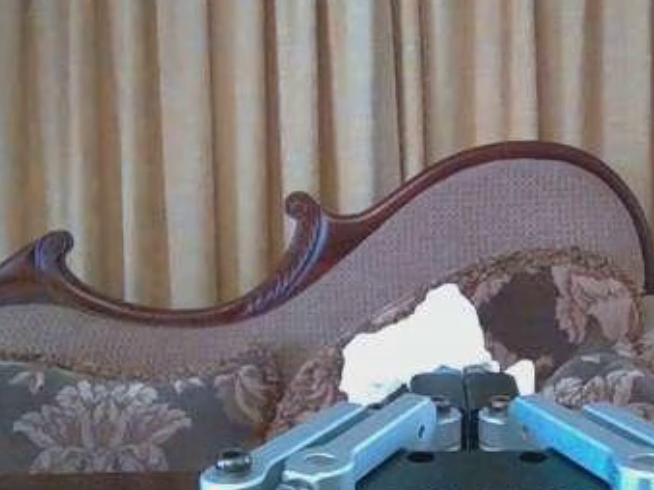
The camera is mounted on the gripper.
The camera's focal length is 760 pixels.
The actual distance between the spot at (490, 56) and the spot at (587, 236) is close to 81 centimetres.
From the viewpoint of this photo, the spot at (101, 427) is 151 centimetres away.
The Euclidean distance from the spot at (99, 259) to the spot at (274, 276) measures 77 centimetres.
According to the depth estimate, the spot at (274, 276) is 176 centimetres from the camera.
